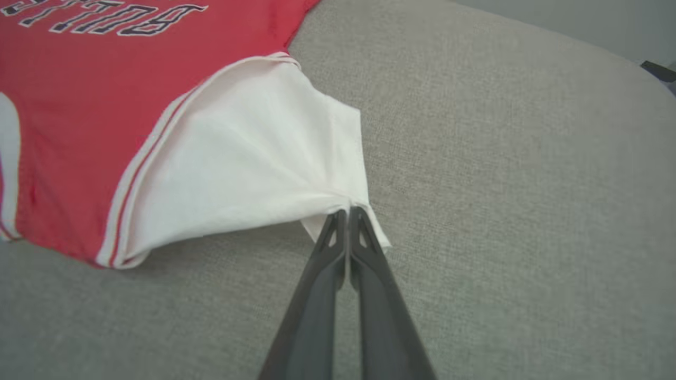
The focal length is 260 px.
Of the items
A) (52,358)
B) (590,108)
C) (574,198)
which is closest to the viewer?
(52,358)

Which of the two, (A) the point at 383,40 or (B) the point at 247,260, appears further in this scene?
(A) the point at 383,40

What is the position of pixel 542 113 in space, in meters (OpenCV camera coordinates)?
(0.144, -0.052, 0.179)

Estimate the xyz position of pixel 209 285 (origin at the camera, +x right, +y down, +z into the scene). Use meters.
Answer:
(-0.057, 0.044, 0.116)

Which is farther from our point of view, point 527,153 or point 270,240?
point 527,153

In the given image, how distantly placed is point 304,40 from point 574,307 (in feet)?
0.76

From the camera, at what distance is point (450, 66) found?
0.19m

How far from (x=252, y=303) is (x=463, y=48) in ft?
0.77

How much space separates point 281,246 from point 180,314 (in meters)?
0.05

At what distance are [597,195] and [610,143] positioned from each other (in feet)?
0.18

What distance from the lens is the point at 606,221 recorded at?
143 mm

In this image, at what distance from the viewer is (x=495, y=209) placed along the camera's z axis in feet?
0.46

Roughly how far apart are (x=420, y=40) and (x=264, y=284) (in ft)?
0.69

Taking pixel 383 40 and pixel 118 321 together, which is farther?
pixel 383 40

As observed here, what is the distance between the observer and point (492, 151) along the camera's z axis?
0.16 meters

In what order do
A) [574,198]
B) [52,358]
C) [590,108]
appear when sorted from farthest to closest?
[590,108]
[574,198]
[52,358]

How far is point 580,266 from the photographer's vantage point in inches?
5.10

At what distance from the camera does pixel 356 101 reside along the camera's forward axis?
0.17 m

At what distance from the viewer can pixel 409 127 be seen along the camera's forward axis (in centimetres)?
16.1

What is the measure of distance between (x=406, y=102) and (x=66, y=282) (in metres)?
0.20

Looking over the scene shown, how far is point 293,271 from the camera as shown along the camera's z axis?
12.2 cm

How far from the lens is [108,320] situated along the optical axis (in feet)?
0.35

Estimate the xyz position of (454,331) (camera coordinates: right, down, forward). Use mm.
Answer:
(50, 61, 109)
